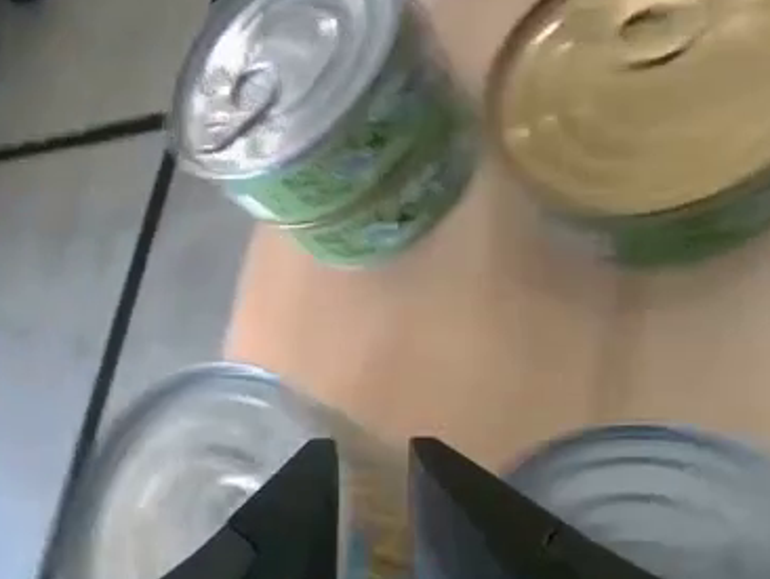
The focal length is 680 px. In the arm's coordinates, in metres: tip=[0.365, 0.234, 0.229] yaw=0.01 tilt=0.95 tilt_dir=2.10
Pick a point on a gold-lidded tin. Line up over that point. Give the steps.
Gold-lidded tin: at (672, 72)
Spot straight below the gripper: (556, 547)
Offset right in the picture ≈ 0.054 m
Offset up in the picture ≈ 0.104 m
Picture right, in the arm's axes = (cos(yaw), sin(yaw)) = (cos(0.01), sin(0.01)) = (1.000, 0.010)
Picture up, in the arm's axes = (-sin(yaw), cos(yaw)) = (-0.010, 1.000)
Move = offset right × picture right + offset up × picture up = 0.054 × (1.000, 0.010) + 0.104 × (-0.010, 1.000) = (0.053, 0.105) m
Target = tip + move = (0.365, 0.234) + (0.053, 0.105) = (0.418, 0.339) m
Distance to move = √(0.053² + 0.105²) = 0.118 m
Already lined up (within 0.02 m)? 0.118 ≥ 0.02, so no
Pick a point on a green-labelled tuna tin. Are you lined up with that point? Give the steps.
Green-labelled tuna tin: at (316, 91)
Spot straight below the gripper: (556, 547)
Offset right in the picture ≈ -0.028 m
Offset up in the picture ≈ 0.115 m
Picture right, in the arm's axes = (cos(yaw), sin(yaw)) = (cos(0.01), sin(0.01)) = (1.000, 0.010)
Picture up, in the arm's axes = (-sin(yaw), cos(yaw)) = (-0.010, 1.000)
Move = offset right × picture right + offset up × picture up = -0.028 × (1.000, 0.010) + 0.115 × (-0.010, 1.000) = (-0.029, 0.115) m
Target = tip + move = (0.365, 0.234) + (-0.029, 0.115) = (0.336, 0.349) m
Distance to move = √((-0.029)² + 0.115²) = 0.119 m
Lined up (within 0.02 m)? 0.119 ≥ 0.02, so no
